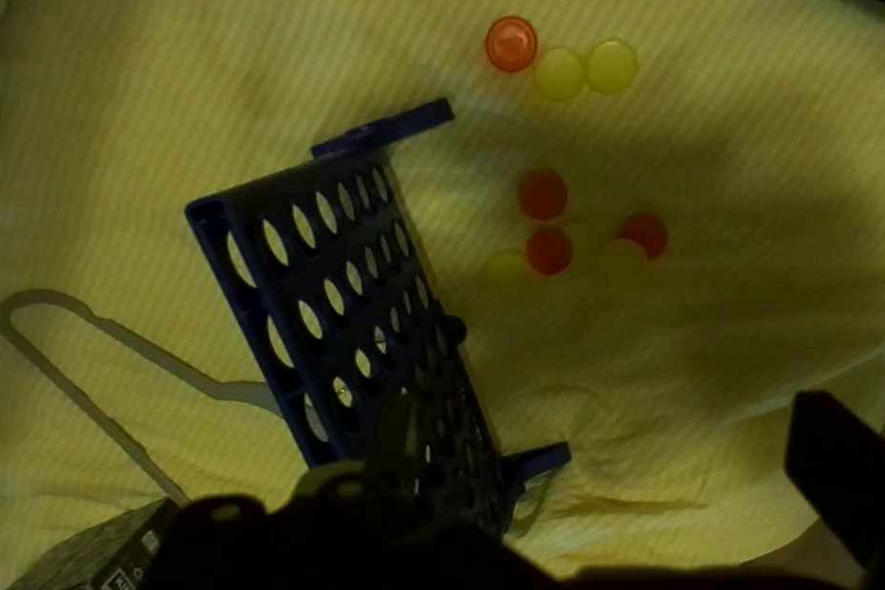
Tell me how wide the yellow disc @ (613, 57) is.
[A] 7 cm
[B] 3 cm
B

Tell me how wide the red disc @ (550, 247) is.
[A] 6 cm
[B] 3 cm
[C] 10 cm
B

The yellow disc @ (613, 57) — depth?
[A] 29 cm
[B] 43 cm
B

